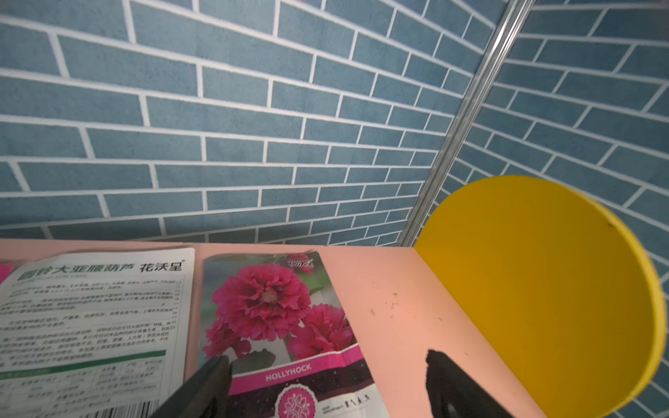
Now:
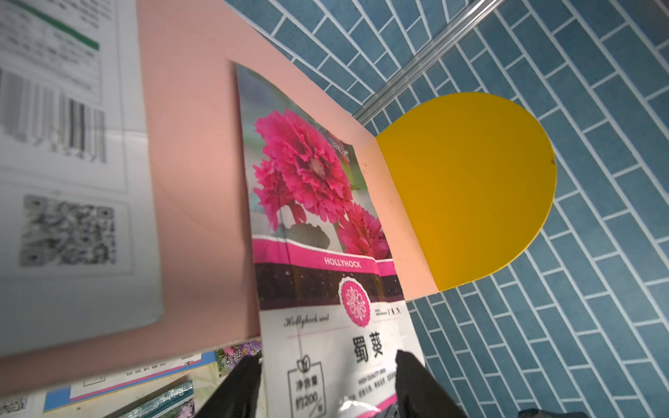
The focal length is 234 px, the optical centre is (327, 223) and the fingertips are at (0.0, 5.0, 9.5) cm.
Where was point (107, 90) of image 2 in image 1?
[164, 381]
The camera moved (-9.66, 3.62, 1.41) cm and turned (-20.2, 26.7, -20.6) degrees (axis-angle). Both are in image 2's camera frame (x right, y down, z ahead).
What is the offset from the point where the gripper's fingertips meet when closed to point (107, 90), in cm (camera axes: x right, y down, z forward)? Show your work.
In image 1: (164, 381)
Lens distortion: small
With the camera's turn undone = (164, 381) rotated by (20.2, -26.7, 20.6) degrees = (-109, 227)
Parallax in x = -109 - 107 = -216 px
Pixels from centre = -109 - 327 = -436 px
Depth = (focal length × move right - pixels from centre × move ahead) / parallax = (234 × (-9.66) - (-436) × 1.41) / (-216) = (-2260.44 - (-614.76)) / (-216) = -1645.68 / (-216) = 7.6 cm
Right of the camera ≈ -7.1 cm
Down from the camera ≈ -4.1 cm
Offset = (right, down, depth) - fingertips = (-7.1, -4.1, 7.6) - (0.0, 5.0, 9.5) = (-7.1, -9.1, -1.9) cm
If I closed now, would that point be between the fingertips? no
